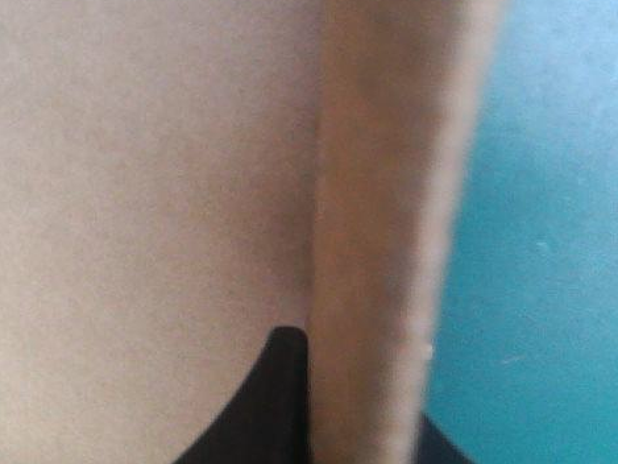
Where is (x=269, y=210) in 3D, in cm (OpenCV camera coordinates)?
(-0.8, -0.4, 13.0)

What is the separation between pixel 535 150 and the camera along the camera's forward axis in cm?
12.5

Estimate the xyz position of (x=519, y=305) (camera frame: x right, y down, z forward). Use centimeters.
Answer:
(4.5, 1.5, 13.9)

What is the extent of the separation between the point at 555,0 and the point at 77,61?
0.288 ft

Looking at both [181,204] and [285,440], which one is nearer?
[285,440]

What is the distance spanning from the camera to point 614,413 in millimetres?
147

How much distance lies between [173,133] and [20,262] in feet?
0.151

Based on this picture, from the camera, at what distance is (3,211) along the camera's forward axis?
136 mm

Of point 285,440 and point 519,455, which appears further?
point 519,455

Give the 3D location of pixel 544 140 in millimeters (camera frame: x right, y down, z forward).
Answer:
(45, -18, 124)

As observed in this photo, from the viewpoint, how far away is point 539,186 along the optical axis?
0.128 meters

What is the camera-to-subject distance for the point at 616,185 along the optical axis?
0.415ft

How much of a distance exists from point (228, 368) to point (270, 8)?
7.7 cm

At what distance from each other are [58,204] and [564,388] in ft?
0.378

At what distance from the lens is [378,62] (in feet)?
0.408

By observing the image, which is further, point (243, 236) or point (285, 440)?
point (243, 236)

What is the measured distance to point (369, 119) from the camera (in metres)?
0.128

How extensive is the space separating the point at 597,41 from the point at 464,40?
2.3cm

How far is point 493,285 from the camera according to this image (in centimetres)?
13.8

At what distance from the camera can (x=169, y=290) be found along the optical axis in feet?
0.456
